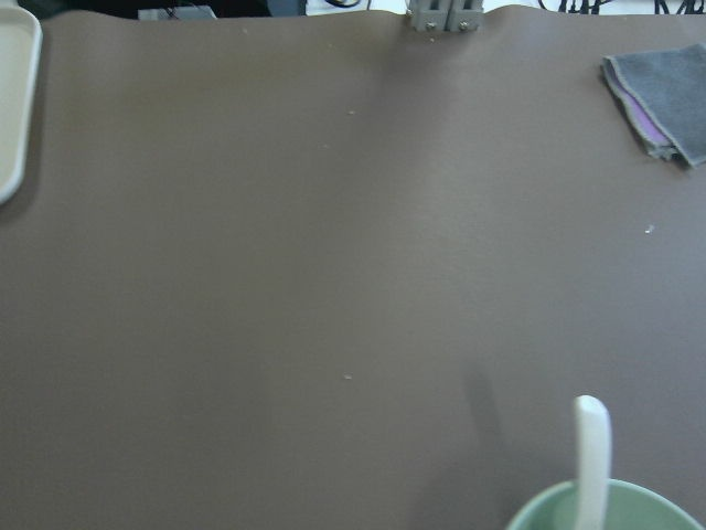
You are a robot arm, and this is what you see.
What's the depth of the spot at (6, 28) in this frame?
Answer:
476 millimeters
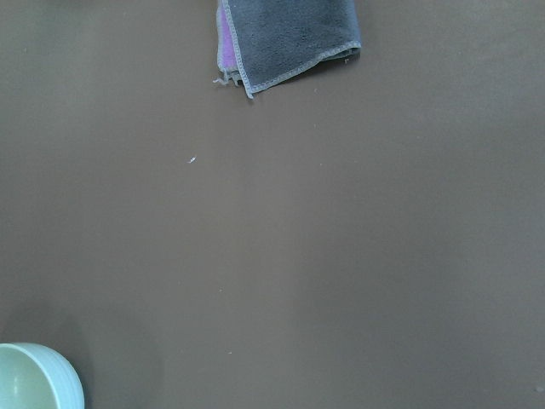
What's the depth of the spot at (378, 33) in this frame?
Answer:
330 millimeters
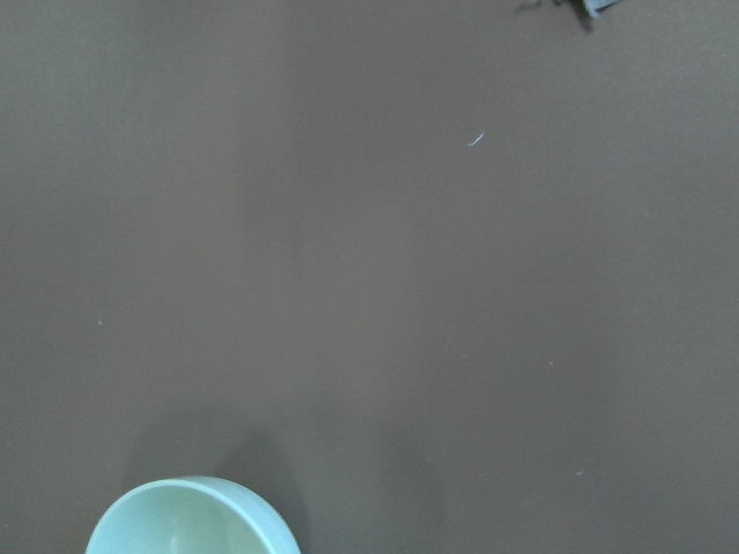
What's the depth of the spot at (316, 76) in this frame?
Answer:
326 millimeters
